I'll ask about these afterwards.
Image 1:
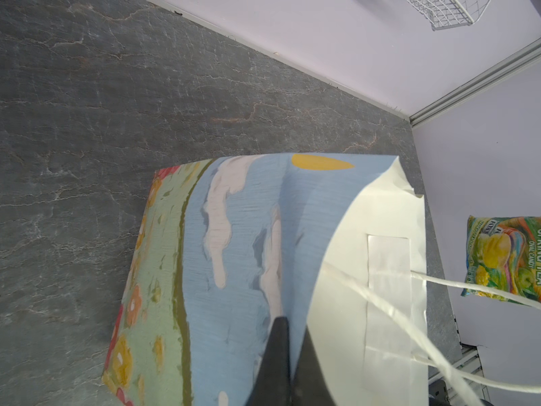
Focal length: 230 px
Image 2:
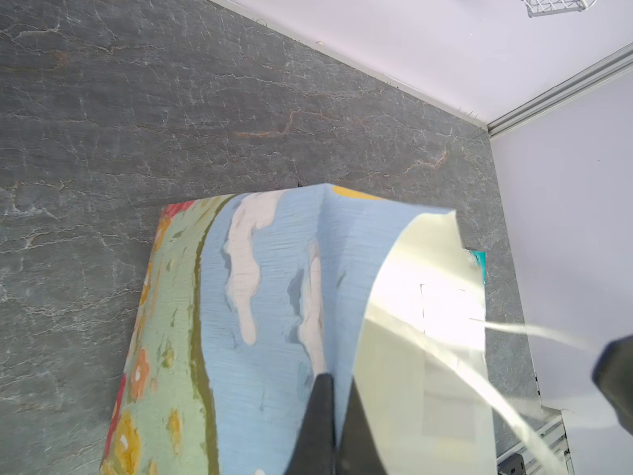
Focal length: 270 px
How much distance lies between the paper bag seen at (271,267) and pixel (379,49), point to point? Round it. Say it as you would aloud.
Fifty-five centimetres
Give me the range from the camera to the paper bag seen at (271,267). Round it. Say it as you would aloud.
Thirteen centimetres
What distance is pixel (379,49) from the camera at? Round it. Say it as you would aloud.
Fifty-three centimetres
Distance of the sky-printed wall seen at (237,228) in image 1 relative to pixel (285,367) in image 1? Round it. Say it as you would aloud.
Six centimetres
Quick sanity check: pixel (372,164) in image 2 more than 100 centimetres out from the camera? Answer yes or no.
No
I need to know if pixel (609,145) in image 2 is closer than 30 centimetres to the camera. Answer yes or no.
No
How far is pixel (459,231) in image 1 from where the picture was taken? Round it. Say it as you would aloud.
Sixty-seven centimetres
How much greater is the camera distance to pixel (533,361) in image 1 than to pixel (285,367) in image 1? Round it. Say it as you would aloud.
Forty-six centimetres
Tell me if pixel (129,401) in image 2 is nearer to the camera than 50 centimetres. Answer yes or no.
Yes
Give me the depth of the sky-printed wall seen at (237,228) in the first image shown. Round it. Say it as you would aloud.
Twelve centimetres
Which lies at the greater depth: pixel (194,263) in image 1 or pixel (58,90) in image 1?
Pixel (58,90) in image 1
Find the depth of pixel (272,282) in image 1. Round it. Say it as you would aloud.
Ten centimetres
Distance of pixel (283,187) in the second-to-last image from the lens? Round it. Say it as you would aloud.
Eleven centimetres
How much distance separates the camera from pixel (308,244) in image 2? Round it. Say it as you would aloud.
Twelve centimetres
